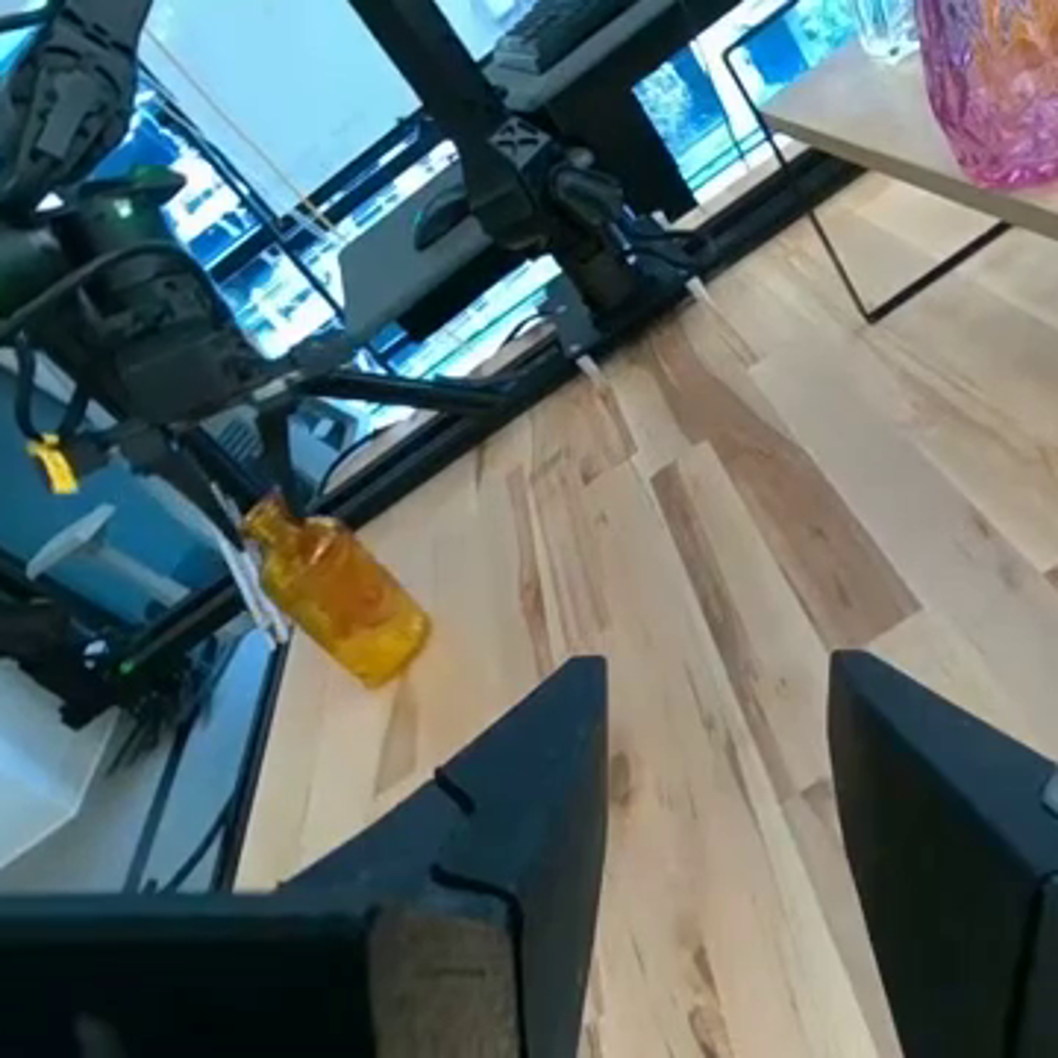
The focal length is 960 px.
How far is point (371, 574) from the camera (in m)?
0.61
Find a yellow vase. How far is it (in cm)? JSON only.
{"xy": [333, 589], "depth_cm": 59.1}
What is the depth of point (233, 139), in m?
3.26
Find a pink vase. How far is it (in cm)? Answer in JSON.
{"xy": [1053, 72], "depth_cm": 26.5}
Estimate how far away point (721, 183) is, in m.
0.91
